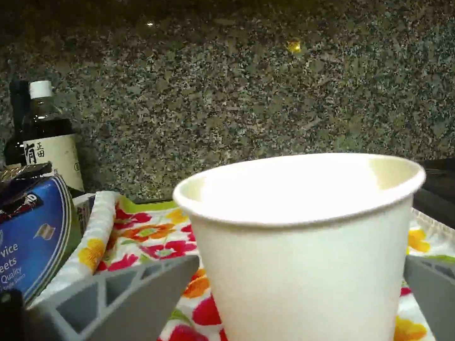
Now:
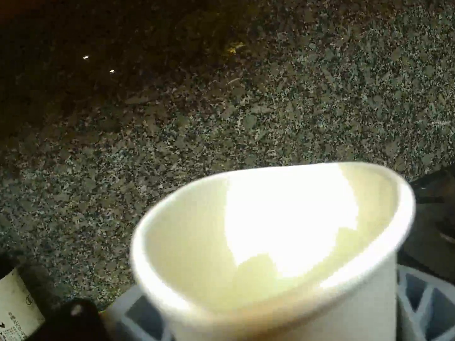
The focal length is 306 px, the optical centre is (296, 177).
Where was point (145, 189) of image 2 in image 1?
[210, 102]
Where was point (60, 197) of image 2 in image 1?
[133, 89]
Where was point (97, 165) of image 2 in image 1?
[174, 69]
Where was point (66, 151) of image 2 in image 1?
[150, 50]
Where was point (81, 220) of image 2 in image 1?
[145, 116]
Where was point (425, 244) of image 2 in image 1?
out of view
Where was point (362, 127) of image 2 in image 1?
[416, 100]
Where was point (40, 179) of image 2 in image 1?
[119, 69]
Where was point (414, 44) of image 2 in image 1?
out of view
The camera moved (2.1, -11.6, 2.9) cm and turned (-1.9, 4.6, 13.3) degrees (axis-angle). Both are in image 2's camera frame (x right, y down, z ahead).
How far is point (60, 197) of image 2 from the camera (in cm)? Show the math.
In image 1: (133, 89)
Lens distortion: too large to triangulate
Depth ~ 40.8 cm
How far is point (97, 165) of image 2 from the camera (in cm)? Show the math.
In image 1: (174, 69)
Lens distortion: too large to triangulate
Depth ~ 41.8 cm
